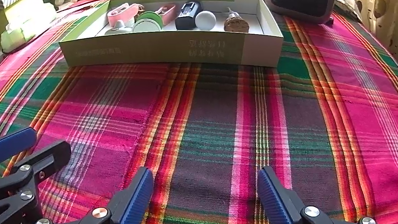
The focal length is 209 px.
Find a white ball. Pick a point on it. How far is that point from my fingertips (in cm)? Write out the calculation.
Where the fingertips would meet: at (204, 176), depth ~ 12.9 cm
White ball: at (205, 20), depth ~ 23.8 cm
Ahead = object depth - fingertip depth = 23.8 - 12.9 = 10.9 cm
Right of the fingertips ~ 0.2 cm
Down from the fingertips ~ -15.8 cm
Straight-line distance = sqrt(ahead**2 + right**2 + down**2) = sqrt(10.9**2 + 0.2**2 + (-15.8)**2) = 19.2 cm
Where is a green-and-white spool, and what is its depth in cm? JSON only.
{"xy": [147, 21], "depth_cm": 20.3}
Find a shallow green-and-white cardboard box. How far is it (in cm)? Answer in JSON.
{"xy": [172, 49], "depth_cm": 19.1}
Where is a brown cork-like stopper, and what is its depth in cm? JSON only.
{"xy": [236, 24], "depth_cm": 22.0}
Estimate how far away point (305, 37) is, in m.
0.25
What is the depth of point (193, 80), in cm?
18.6
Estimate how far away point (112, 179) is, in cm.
12.4
